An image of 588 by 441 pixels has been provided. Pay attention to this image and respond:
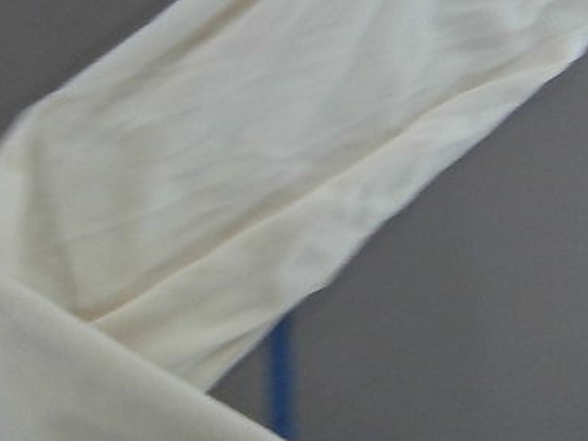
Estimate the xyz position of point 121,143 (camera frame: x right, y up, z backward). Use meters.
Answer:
(-0.057, 0.026, -0.242)

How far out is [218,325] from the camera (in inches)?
10.25

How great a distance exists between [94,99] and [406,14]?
12.2cm

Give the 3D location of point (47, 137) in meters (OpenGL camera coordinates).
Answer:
(-0.079, 0.027, -0.234)

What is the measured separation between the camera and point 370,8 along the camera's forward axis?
0.271 meters

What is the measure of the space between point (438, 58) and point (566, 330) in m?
0.143

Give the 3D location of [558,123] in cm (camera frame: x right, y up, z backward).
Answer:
(11.8, 4.3, -32.3)

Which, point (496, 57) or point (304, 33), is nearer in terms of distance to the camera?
point (304, 33)

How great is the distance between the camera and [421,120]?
0.938 feet

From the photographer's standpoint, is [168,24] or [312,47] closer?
[168,24]

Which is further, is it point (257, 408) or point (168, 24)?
point (257, 408)

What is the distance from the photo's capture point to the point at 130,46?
9.44 inches

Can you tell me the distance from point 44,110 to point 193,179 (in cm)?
5.3

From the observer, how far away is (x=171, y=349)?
0.252 metres

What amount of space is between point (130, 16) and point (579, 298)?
9.28 inches

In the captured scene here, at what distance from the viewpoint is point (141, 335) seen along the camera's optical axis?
9.72 inches

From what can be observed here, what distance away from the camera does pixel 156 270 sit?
0.252m

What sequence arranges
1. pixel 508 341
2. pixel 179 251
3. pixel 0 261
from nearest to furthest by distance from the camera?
1. pixel 0 261
2. pixel 179 251
3. pixel 508 341

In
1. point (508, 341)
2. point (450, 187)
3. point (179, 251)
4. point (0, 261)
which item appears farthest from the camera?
point (508, 341)

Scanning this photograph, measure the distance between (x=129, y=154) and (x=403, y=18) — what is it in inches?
4.58

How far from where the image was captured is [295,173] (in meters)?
0.269

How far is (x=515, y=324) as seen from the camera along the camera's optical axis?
325 mm

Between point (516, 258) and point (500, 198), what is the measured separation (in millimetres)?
28
